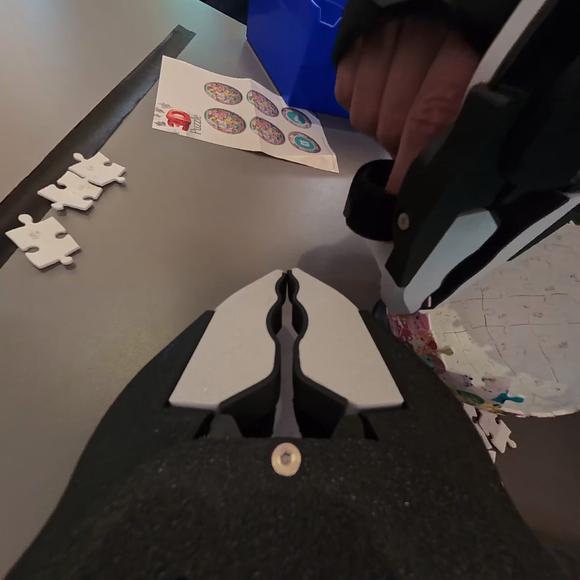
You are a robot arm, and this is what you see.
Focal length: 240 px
### I'd like the distance from the camera to pixel [33, 285]. Use cm. Format: JSON
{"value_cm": 13.8}

### depth of pixel [399, 296]
Use cm. Format: JSON
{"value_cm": 12.0}

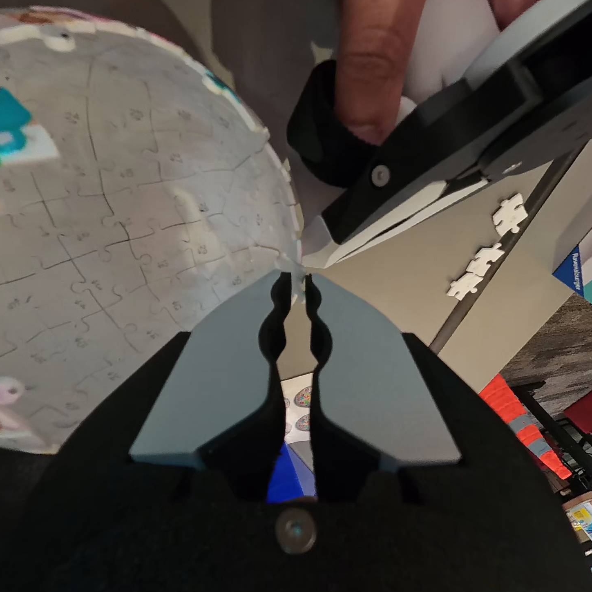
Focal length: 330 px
### I'd like the distance from the camera to pixel [459, 574]. Use cm. Format: JSON
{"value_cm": 4.4}

### depth of pixel [527, 379]
Use cm. Format: JSON
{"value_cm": 251.3}

